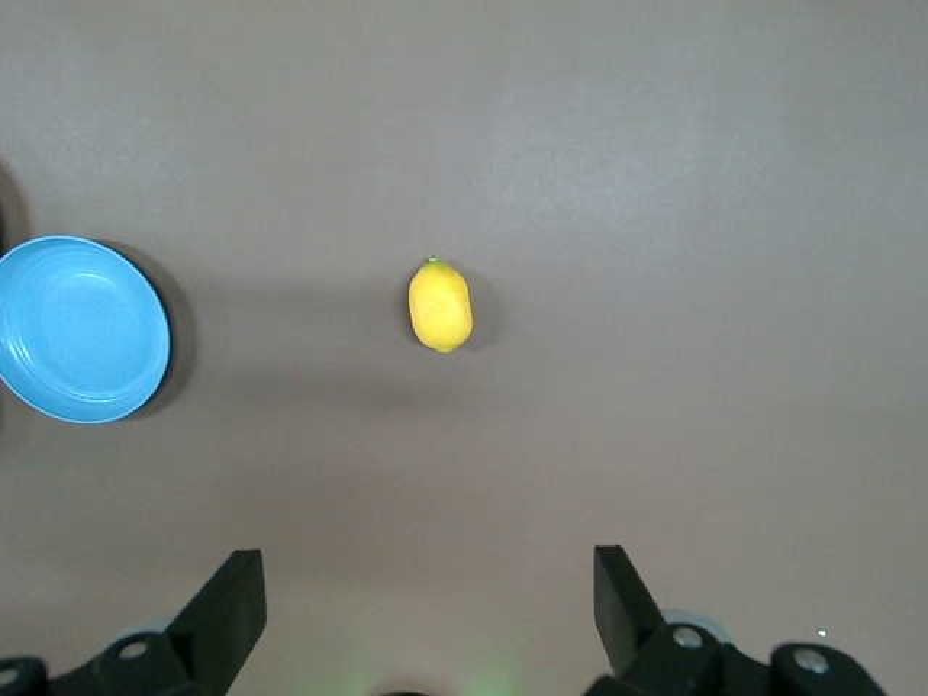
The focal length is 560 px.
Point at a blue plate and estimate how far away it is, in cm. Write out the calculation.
Location: (84, 337)
Edge pixels: (84, 239), (84, 422)
Size in the image = 422 - 239 = 183 px
True size ~ 19.5 cm
Depth = focal length * true size / size in the image = 560 * 19.5 / 183 = 59.7 cm
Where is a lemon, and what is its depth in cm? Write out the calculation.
Location: (440, 297)
Edge pixels: (432, 257), (447, 351)
Size in the image = sqrt((447 - 432)**2 + (351 - 257)**2) = 95 px
True size ~ 9.5 cm
Depth = focal length * true size / size in the image = 560 * 9.5 / 95 = 56.0 cm
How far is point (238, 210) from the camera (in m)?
0.572
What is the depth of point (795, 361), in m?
0.588
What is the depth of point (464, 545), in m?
0.649
